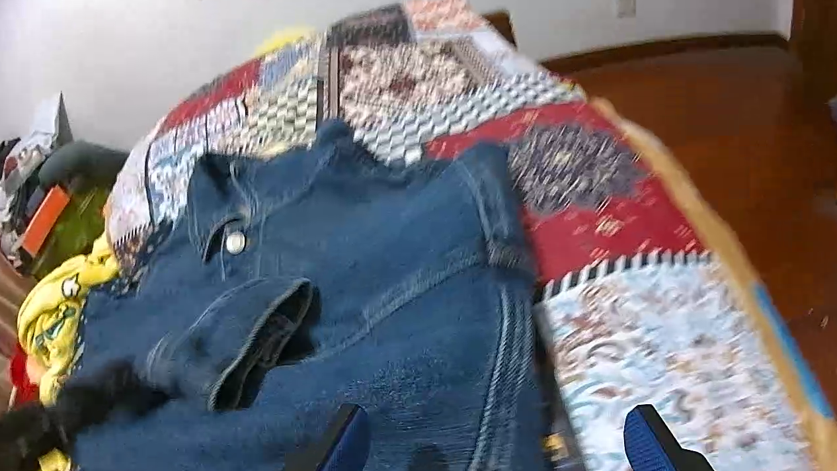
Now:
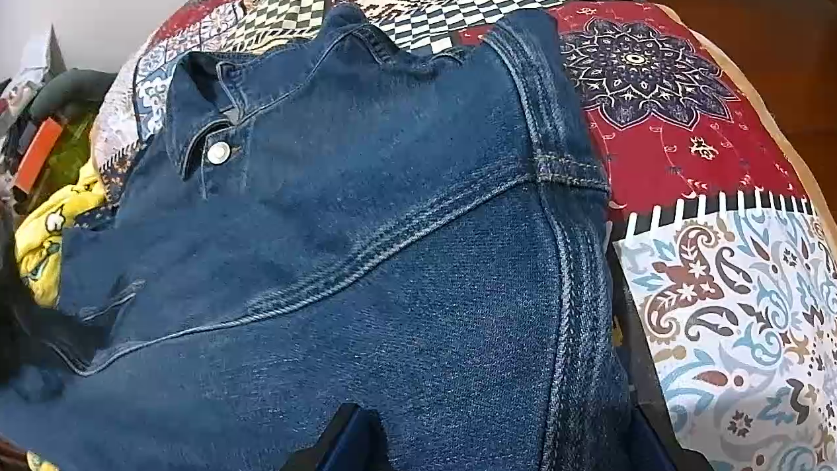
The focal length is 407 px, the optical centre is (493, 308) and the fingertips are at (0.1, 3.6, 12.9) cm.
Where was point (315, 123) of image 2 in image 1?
[313, 220]
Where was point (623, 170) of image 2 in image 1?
[544, 249]
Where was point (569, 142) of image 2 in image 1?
[511, 237]
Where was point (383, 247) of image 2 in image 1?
[368, 315]
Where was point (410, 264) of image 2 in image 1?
[389, 326]
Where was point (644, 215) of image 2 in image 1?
[558, 281]
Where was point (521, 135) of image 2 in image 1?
[477, 233]
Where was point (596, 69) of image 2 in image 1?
[532, 168]
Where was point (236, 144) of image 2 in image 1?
[250, 236]
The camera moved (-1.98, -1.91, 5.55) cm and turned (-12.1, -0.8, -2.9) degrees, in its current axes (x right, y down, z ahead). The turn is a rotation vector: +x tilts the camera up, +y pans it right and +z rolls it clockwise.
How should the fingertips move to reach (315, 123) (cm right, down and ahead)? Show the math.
Match in image 1: (313, 220)
Lens distortion: too large to triangulate
Depth ≈ 20.6 cm
Right of the camera ≈ -10.5 cm
Down from the camera ≈ -10.9 cm
Offset = (right, down, depth) - fingertips = (-10.5, -10.9, 20.6) - (0.1, 3.6, 12.9) = (-10.6, -14.5, 7.7) cm
Between the fingers? no
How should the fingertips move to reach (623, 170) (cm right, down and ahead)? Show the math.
Match in image 1: (544, 249)
Lens distortion: too large to triangulate
Depth ≈ 15.2 cm
Right of the camera ≈ 5.3 cm
Down from the camera ≈ -5.6 cm
Offset = (right, down, depth) - fingertips = (5.3, -5.6, 15.2) - (0.1, 3.6, 12.9) = (5.2, -9.2, 2.3) cm
Between the fingers? no
